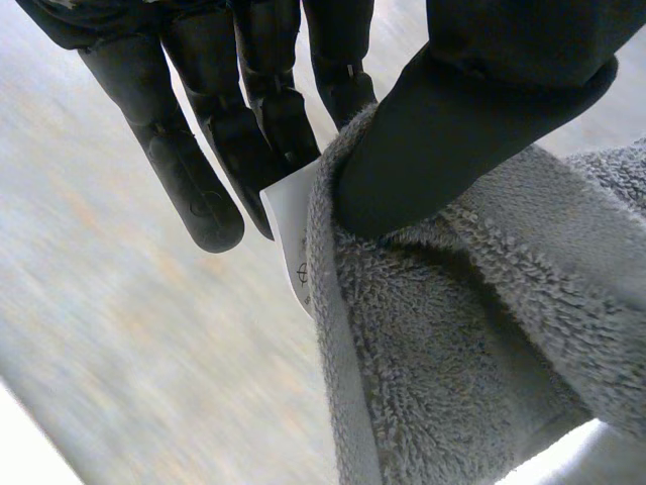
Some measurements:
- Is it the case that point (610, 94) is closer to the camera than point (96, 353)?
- No.
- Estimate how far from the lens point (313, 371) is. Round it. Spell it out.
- Fifty-nine centimetres.
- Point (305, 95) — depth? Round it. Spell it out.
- Sixty-six centimetres.
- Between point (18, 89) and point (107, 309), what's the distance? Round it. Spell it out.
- Thirty-seven centimetres.
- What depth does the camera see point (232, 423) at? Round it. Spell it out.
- Fifty-seven centimetres.
